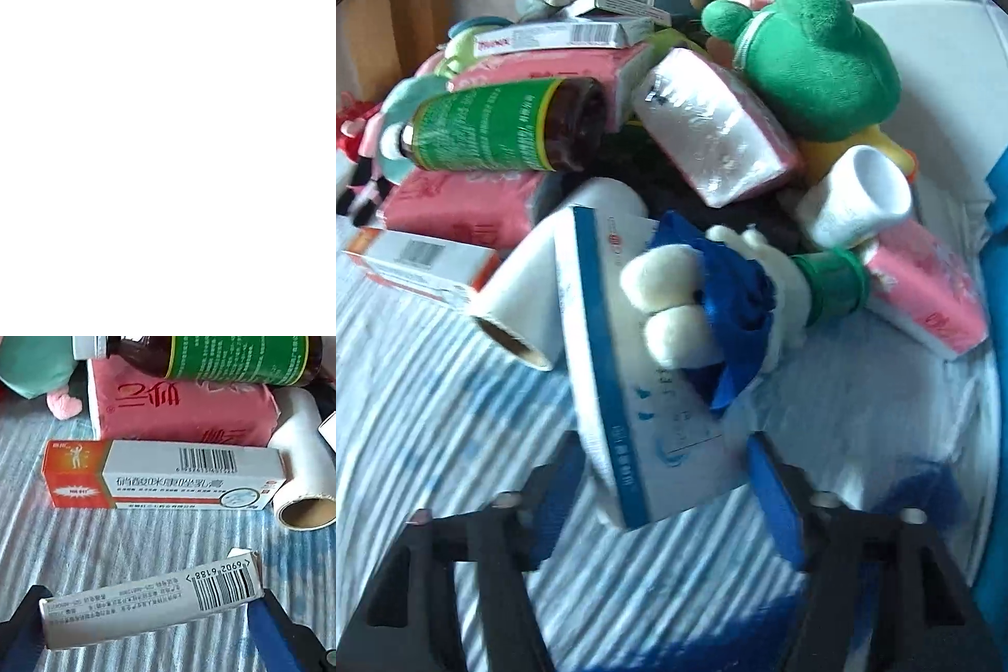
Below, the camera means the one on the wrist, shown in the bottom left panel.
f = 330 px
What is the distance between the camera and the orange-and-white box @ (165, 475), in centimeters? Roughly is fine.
17 centimeters.
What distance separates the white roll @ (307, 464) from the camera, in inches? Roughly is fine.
7 inches.
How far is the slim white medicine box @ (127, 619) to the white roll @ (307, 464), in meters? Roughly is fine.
0.13 meters.
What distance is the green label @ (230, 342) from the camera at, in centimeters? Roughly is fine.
16 centimeters.
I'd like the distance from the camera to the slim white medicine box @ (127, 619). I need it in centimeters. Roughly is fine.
10 centimeters.
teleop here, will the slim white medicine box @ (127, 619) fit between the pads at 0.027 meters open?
Yes.
